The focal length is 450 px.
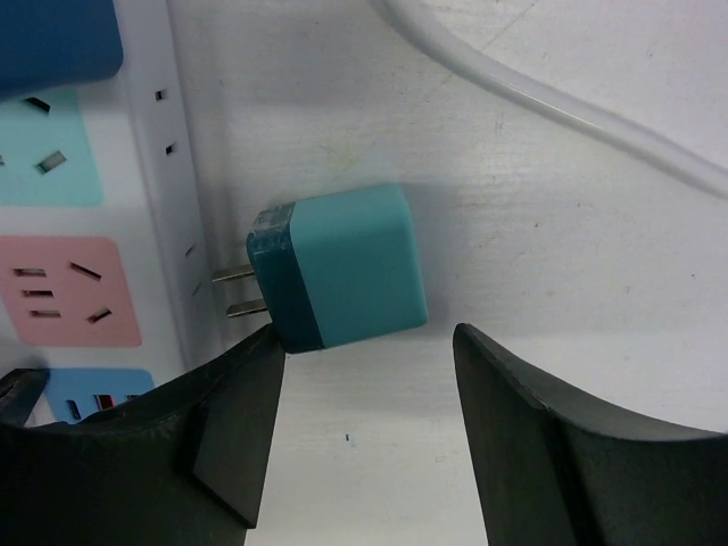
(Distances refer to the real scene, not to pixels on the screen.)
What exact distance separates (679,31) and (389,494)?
0.663 feet

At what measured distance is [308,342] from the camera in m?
0.128

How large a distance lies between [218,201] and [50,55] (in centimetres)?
6.4

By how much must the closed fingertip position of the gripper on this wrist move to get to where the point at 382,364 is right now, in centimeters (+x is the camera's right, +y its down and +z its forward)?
(0.5, 1.4, 2.0)

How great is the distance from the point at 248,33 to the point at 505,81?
0.069 metres

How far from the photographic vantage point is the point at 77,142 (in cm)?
9.7

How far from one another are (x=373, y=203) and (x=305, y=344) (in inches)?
1.75

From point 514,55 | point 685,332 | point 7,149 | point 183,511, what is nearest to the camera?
point 183,511

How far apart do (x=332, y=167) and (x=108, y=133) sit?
0.058 m

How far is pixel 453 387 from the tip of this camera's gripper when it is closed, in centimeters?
4.9

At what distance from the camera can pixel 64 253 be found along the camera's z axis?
11.0cm

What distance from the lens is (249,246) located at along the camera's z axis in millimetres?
115

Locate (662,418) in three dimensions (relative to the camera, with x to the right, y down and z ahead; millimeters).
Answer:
(124, 59, 189)

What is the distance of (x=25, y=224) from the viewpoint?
4.17 inches

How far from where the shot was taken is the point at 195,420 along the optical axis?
0.255ft

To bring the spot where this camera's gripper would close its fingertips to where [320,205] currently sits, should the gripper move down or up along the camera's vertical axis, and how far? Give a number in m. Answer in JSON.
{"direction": "up", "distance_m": 0.039}

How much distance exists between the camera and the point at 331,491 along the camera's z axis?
20.4cm

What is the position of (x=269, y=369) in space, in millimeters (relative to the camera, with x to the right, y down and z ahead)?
(-30, 25, 128)

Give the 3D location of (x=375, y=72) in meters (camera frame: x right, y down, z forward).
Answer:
(0.001, -0.056, 0.120)

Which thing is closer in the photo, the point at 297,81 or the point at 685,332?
the point at 297,81

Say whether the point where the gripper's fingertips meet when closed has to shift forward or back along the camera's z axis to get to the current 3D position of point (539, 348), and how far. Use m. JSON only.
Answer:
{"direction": "forward", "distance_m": 0.019}

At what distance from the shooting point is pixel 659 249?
5.88 inches

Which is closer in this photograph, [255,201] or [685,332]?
[255,201]

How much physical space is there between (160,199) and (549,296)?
0.414ft

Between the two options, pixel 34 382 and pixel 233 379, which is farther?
pixel 34 382

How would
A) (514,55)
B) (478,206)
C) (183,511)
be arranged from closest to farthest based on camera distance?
(183,511) → (514,55) → (478,206)

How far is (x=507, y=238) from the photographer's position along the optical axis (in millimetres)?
145
